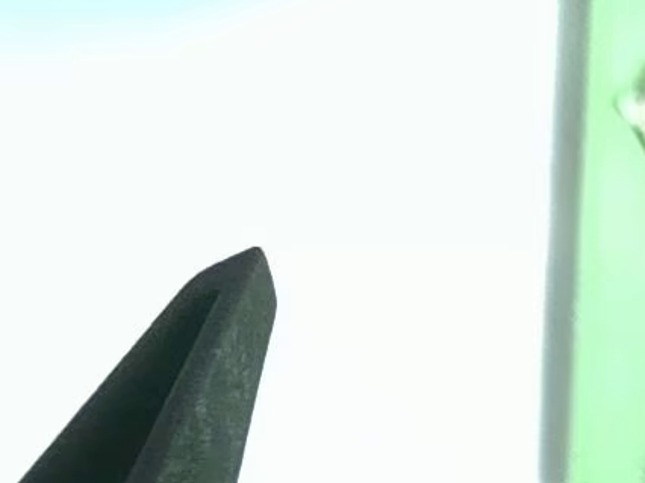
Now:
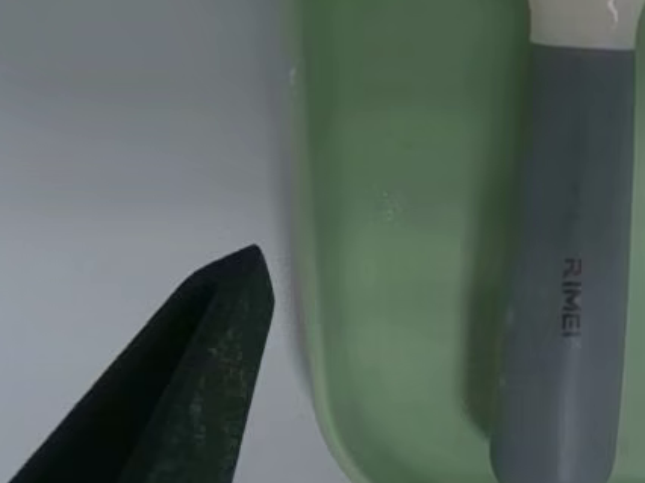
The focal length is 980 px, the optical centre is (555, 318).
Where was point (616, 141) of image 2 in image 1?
out of view
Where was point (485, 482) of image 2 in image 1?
out of view
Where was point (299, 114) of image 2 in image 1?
[563, 329]
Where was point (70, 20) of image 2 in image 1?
[425, 274]
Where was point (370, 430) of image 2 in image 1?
out of view
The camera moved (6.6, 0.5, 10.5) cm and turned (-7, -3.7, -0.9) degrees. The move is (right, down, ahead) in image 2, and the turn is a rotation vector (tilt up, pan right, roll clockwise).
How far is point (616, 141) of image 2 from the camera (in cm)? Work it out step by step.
Same point in image 1: out of view, so can't triangulate
Depth by eye ≈ 16.1 cm
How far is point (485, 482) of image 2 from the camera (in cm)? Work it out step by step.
Same point in image 1: out of view, so can't triangulate
Depth by eye ≈ 20.1 cm
